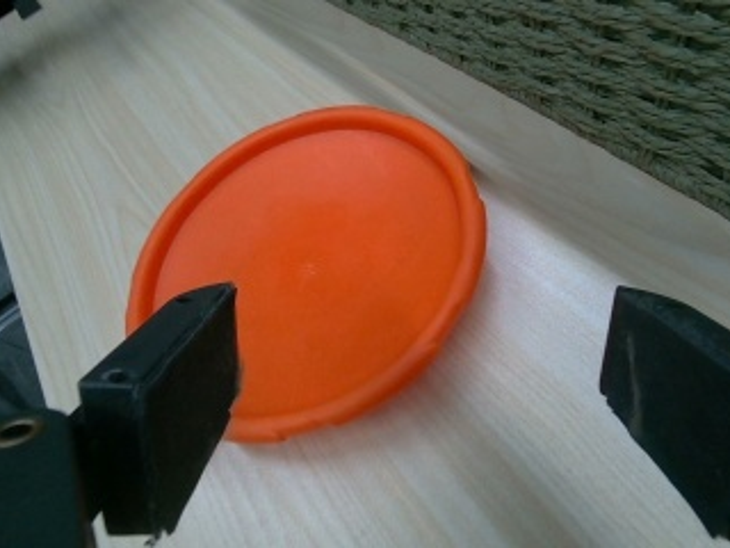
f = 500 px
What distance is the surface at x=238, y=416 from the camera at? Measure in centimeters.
17.6 cm

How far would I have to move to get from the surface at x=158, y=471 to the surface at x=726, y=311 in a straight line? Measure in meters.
0.167 m

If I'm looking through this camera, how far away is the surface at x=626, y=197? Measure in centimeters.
18.5 cm

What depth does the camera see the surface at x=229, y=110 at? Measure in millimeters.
291 mm

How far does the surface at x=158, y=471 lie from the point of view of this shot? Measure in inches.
2.6 in

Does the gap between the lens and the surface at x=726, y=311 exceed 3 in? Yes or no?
Yes

